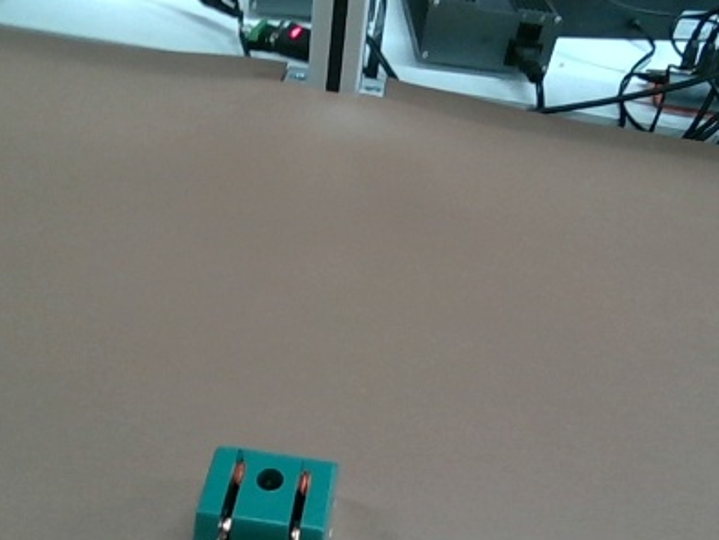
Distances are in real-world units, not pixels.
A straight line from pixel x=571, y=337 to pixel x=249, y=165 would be 22.9 cm long.
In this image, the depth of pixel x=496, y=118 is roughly 56.0 cm.
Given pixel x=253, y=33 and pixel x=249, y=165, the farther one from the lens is pixel x=253, y=33.
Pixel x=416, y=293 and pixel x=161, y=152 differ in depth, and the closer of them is pixel x=416, y=293.
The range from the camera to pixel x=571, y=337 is 36.9 cm.
